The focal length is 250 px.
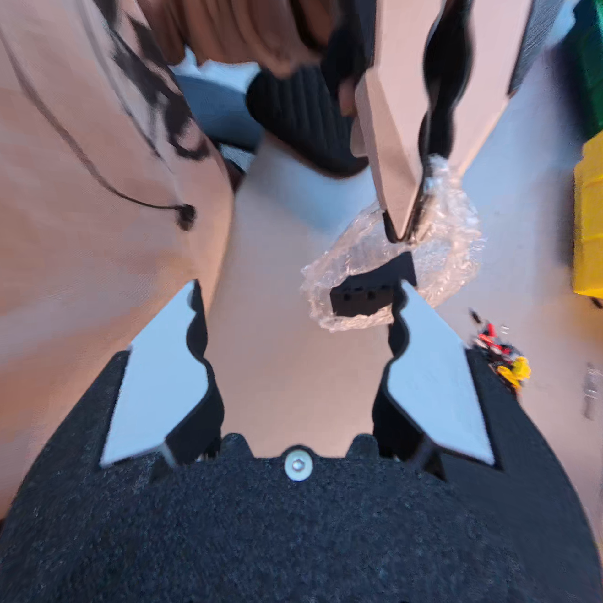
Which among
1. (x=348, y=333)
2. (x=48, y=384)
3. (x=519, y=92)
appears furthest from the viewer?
(x=519, y=92)

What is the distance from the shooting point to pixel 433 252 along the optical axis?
0.365 ft

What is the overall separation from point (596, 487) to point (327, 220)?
43.9cm

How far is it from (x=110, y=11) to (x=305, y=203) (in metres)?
0.204

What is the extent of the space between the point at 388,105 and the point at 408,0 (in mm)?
32

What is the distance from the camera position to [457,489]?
0.051m

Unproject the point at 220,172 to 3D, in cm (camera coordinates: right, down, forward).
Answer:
(-8.2, -13.1, 25.7)

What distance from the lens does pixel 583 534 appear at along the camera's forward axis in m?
0.046

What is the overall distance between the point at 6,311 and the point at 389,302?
0.191m

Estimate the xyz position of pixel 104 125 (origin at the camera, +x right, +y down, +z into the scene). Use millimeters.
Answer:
(-120, -107, 154)

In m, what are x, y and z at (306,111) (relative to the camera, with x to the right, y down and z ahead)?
(0.006, -0.229, 0.304)

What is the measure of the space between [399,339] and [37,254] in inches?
7.26

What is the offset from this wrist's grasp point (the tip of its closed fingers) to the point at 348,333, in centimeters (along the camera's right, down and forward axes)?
(5.3, 5.1, 13.4)

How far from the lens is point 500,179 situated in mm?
342

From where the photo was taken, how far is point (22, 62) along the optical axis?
0.118m

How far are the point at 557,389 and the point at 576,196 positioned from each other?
0.259m

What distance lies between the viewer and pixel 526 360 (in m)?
0.299

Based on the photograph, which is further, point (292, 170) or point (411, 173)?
point (292, 170)

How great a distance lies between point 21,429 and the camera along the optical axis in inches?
5.52

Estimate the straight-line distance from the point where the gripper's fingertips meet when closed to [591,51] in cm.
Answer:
55.1

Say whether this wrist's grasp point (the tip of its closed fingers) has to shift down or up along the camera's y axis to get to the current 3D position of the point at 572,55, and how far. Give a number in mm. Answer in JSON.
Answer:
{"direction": "up", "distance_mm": 358}

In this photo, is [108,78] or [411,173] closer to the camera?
[411,173]

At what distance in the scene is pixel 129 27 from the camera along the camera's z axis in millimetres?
176

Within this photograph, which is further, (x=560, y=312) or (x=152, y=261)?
(x=560, y=312)

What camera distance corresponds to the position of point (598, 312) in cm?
32.6

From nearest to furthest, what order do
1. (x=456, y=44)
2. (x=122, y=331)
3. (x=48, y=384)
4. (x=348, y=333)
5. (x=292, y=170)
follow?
(x=456, y=44) → (x=48, y=384) → (x=122, y=331) → (x=348, y=333) → (x=292, y=170)

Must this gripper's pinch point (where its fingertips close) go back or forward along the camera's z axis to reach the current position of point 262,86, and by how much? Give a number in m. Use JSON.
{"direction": "forward", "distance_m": 0.153}
